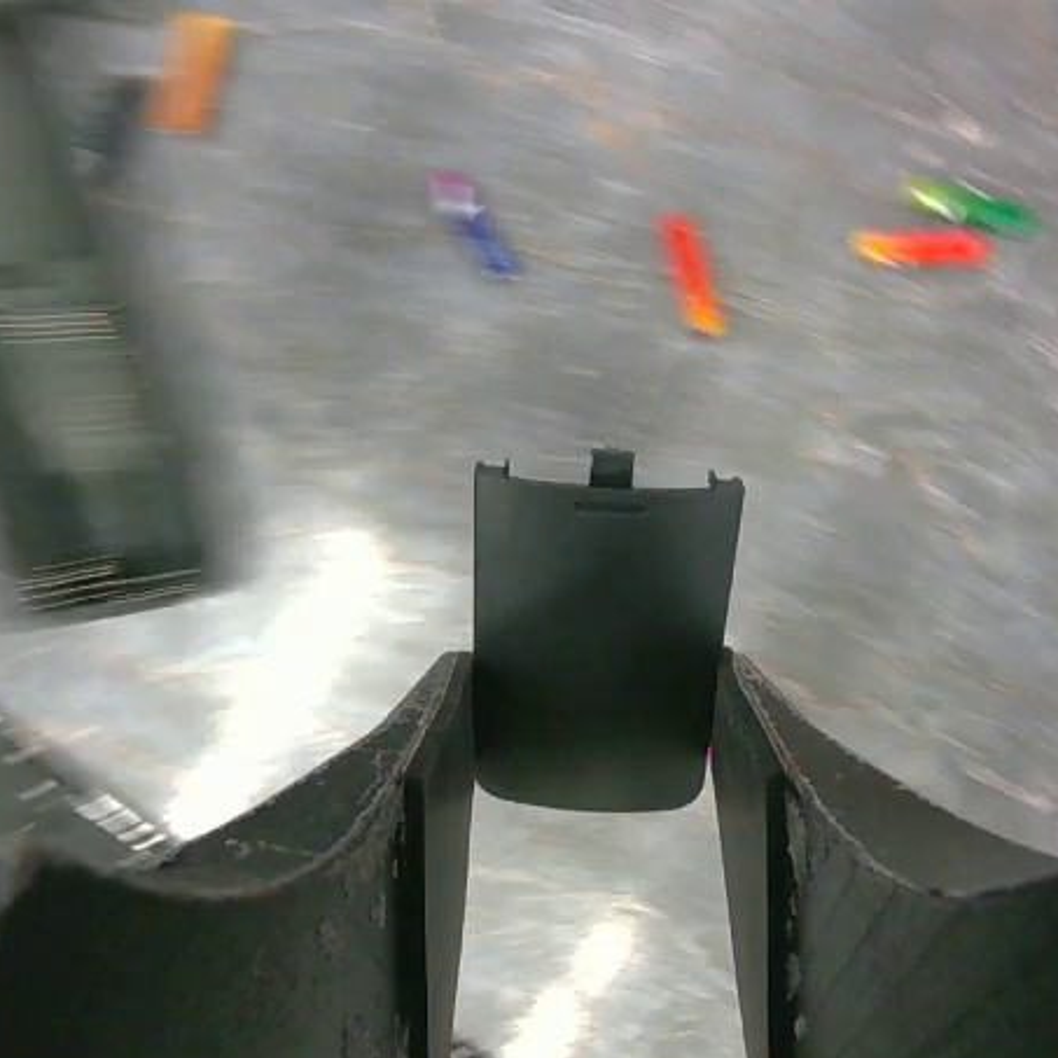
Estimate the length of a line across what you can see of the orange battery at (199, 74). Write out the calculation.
True size ≈ 2.2 cm
Endpoints: (166, 66), (223, 80)
Size in pixels = sqrt((223 - 166)^2 + (80 - 66)^2) = 59 px
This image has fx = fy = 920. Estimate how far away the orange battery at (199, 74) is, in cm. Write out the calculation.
Distance from the camera = focal length * true size / size in pixels = 920 * 2.2 / 59 = 34.3 cm
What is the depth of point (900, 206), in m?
0.328
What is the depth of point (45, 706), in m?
0.323
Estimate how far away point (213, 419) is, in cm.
32.7
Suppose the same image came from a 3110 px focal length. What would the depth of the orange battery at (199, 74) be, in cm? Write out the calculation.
Distance from the camera = focal length * true size / size in pixels = 3110 * 2.2 / 59 = 116.0 cm
